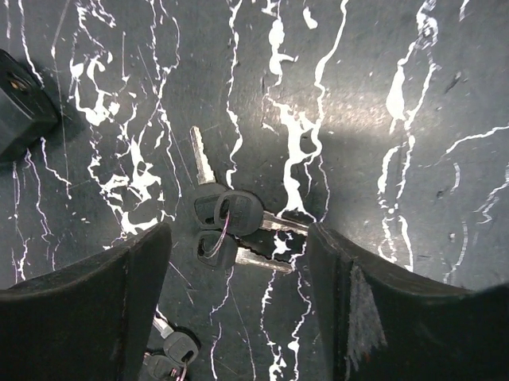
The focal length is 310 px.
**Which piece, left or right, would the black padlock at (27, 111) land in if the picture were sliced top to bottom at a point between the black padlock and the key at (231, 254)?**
left

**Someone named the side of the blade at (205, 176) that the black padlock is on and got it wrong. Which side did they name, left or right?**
right

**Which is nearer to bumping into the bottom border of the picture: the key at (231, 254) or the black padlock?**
the key

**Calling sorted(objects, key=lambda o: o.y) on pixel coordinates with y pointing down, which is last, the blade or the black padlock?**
the blade

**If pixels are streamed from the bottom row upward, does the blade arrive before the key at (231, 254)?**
no

